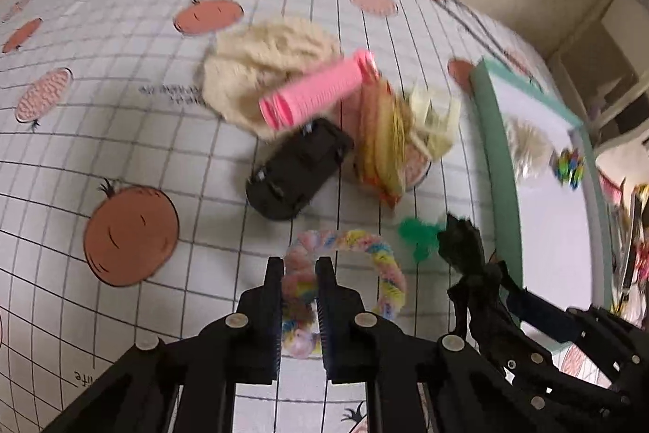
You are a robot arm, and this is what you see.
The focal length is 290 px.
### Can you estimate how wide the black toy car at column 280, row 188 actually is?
0.03 m

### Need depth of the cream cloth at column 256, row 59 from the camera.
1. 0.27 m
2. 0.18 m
2.

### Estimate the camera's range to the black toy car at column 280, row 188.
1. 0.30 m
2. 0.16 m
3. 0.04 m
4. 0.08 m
2.

